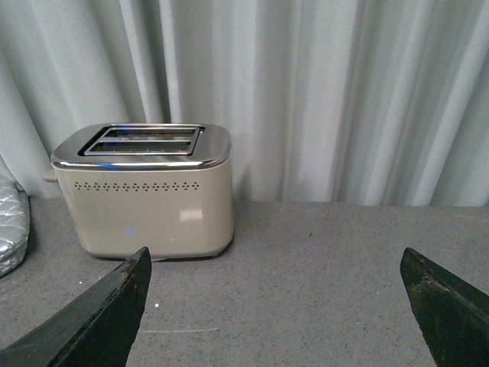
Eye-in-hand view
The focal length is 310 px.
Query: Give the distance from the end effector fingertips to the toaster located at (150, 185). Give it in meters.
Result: Roughly 0.335 m.
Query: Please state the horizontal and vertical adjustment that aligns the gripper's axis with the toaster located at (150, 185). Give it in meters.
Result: Left by 0.136 m, down by 0.132 m.
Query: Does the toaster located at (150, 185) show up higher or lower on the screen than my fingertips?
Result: Higher.
